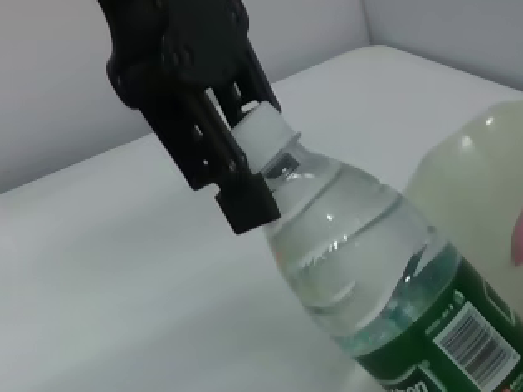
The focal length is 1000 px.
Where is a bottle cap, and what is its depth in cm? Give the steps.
Location: (261, 133)
Opposite edges: (245, 151), (281, 118)
Span in the image = √((281 − 245)² + (151 − 118)²) = 49 px
Real span ≈ 1.8 cm
Distance from the camera = focal length × real span ÷ span in the image = 1000 × 1.8 ÷ 49 = 36.7 cm
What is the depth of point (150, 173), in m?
0.807
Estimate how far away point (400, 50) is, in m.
0.902
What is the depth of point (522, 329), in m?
0.392
